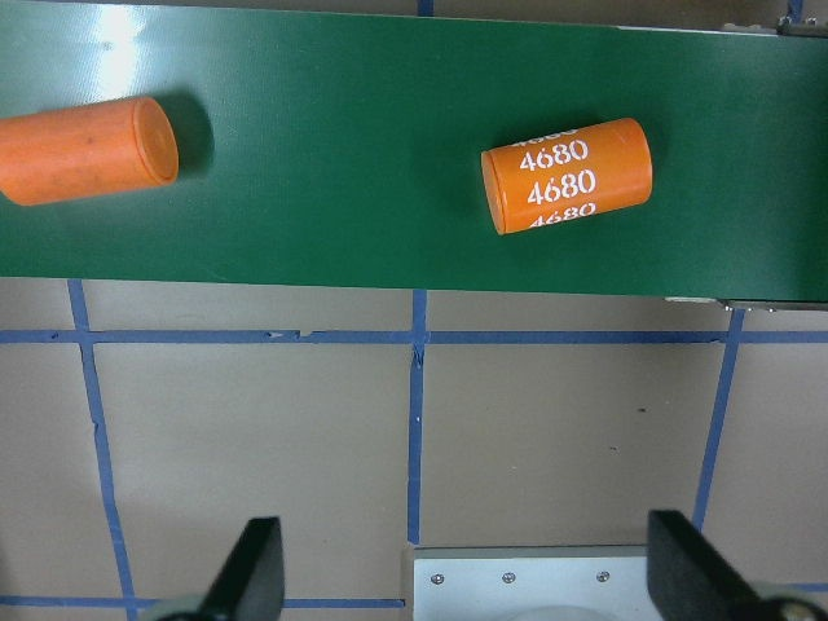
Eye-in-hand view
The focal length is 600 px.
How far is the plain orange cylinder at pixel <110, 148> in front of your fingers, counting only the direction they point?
0.153 meters

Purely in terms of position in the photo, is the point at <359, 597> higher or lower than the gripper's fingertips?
lower

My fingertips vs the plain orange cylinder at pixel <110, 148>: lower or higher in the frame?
lower

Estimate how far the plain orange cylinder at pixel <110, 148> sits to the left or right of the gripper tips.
0.165 meters to the left

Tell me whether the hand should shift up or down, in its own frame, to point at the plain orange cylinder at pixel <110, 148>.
up

